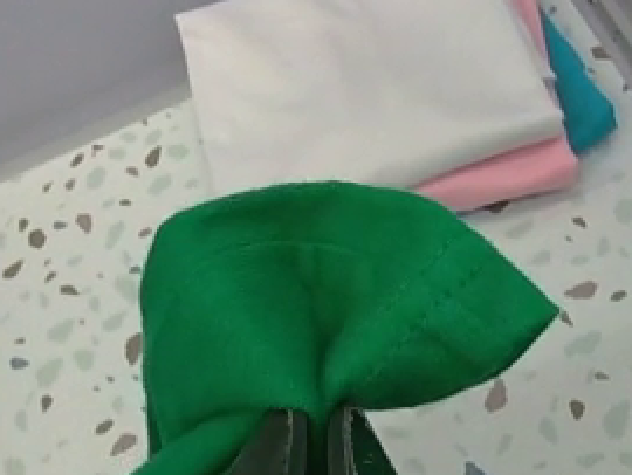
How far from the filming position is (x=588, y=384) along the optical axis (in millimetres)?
558

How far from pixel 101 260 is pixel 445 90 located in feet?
0.934

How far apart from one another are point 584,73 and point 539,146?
0.077 metres

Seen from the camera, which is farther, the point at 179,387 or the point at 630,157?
the point at 630,157

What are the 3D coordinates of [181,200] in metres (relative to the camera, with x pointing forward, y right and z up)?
(0.707, -0.102, 0.028)

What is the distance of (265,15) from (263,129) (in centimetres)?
10.6

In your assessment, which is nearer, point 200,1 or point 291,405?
point 291,405

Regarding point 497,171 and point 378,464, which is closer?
point 378,464

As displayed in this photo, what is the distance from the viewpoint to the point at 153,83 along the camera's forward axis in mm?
766

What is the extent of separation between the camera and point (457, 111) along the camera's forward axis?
603 millimetres

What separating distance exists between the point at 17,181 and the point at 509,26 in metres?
0.408

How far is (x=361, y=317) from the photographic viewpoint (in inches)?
5.86

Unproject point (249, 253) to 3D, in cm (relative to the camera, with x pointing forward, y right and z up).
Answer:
(15.6, -1.1, -0.3)

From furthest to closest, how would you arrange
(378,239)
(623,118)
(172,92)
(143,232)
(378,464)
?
(172,92)
(143,232)
(623,118)
(378,239)
(378,464)

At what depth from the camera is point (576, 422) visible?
54.8cm

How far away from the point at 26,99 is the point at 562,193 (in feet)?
1.393

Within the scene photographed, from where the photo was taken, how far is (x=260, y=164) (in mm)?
634

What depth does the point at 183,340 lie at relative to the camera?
5.97 inches

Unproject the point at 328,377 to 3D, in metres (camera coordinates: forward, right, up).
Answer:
(0.140, 0.002, -0.022)

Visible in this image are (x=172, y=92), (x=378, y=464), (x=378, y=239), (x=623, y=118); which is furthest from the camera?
(x=172, y=92)

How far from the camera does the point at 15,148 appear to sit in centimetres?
77.2

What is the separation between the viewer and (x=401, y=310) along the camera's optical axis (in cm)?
14.6

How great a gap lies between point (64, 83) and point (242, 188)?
21.0cm
